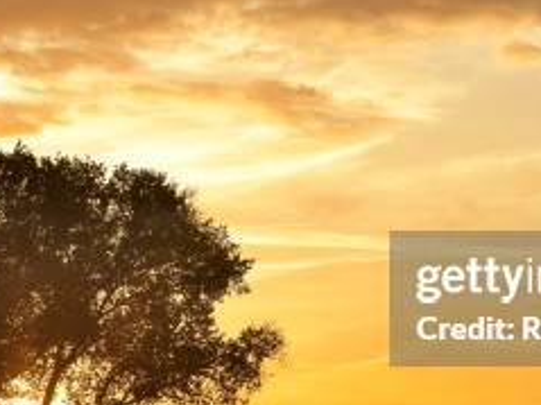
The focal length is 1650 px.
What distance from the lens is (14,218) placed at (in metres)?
79.8

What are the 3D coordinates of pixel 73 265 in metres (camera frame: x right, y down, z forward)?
(-9.45, 3.04, 79.43)

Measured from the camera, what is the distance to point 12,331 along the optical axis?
77.7 metres

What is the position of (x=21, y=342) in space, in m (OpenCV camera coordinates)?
(-11.68, 6.58, 77.80)

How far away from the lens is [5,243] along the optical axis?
78.8 m

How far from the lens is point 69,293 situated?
78.9 metres

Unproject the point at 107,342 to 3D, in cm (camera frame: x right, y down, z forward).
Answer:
(-787, 677, 8007)

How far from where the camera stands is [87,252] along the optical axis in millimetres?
79790

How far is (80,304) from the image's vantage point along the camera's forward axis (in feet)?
259

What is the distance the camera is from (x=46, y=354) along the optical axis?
7989cm

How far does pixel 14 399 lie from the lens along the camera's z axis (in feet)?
262

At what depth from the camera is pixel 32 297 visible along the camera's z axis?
7860 cm
